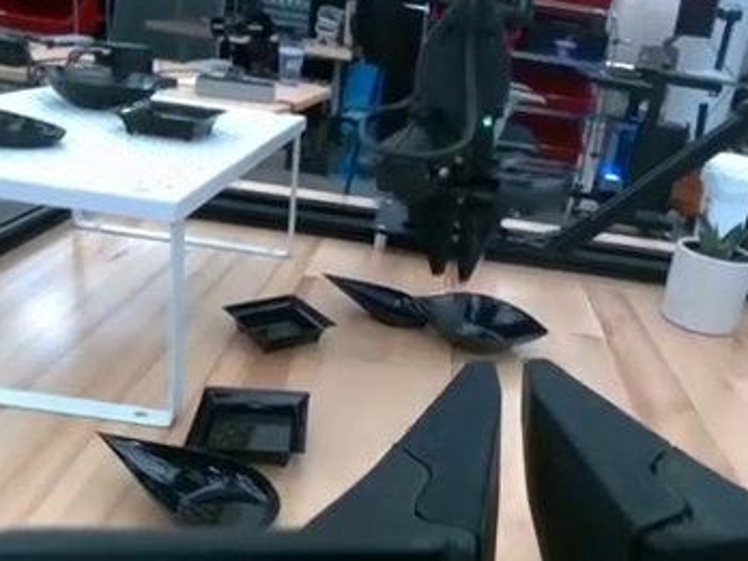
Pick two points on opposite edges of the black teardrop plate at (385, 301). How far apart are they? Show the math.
Physical span ≈ 7.6 cm
Opposite edges: (343, 291), (426, 319)
Span in pixels = √((426 − 343)² + (319 − 291)²) = 88 px
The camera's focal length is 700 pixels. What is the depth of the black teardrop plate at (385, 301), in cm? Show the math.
Depth = focal length × physical span / span in pixels = 700 × 7.6 / 88 = 60.5 cm
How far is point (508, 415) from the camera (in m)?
0.472
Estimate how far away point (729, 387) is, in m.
0.563
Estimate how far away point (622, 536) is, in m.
0.063
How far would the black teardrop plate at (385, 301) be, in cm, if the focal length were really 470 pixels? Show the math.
Depth = focal length × physical span / span in pixels = 470 × 7.6 / 88 = 40.6 cm
